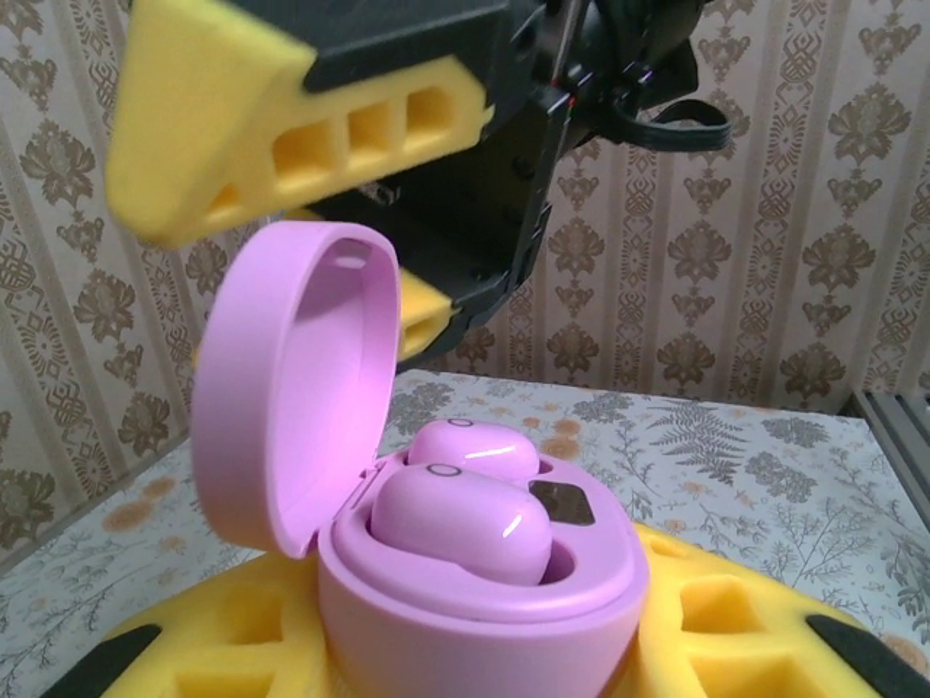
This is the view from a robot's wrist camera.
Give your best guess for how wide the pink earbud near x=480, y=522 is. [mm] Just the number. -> 10
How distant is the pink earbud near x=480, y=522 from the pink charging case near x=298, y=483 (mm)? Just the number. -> 27
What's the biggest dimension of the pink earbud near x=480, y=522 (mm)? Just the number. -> 20
